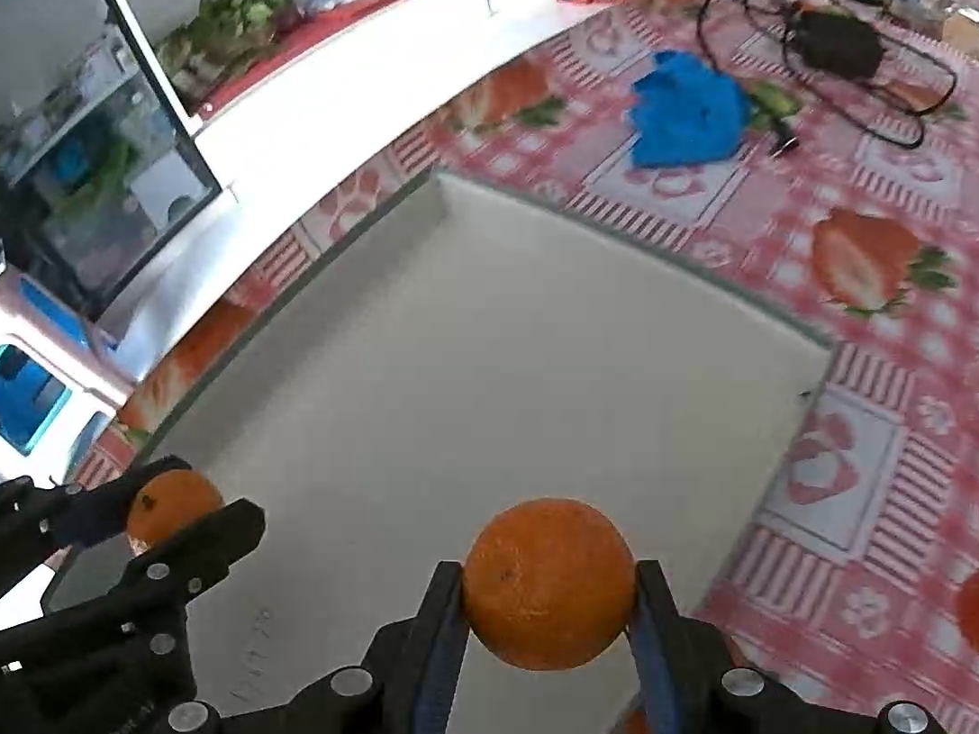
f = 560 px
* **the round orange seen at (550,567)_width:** 0.034 m
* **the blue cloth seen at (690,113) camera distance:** 0.295 m
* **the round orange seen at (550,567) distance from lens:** 0.103 m
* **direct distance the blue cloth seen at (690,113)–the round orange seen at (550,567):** 0.307 m
